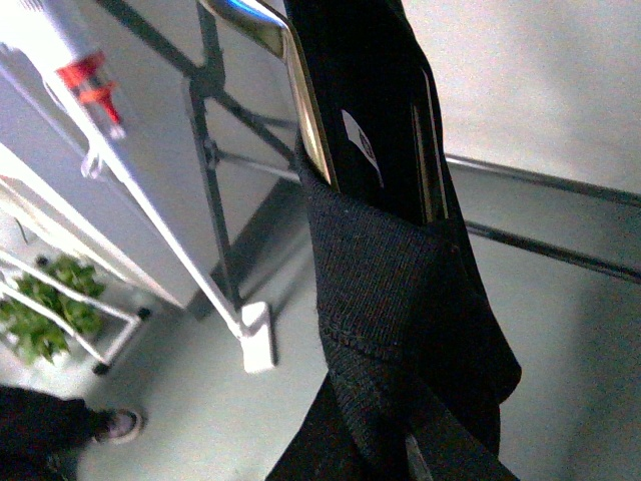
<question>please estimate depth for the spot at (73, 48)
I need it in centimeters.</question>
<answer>It's about 67.1cm away.</answer>
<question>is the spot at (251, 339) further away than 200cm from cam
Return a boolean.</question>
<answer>false</answer>
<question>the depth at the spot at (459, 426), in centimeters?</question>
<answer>Looks like 6.7cm.</answer>
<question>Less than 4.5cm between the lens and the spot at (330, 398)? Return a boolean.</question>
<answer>false</answer>
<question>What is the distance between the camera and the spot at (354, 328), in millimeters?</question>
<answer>I'd estimate 69mm.</answer>
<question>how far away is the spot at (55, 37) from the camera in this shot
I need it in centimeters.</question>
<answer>Around 65.3cm.</answer>
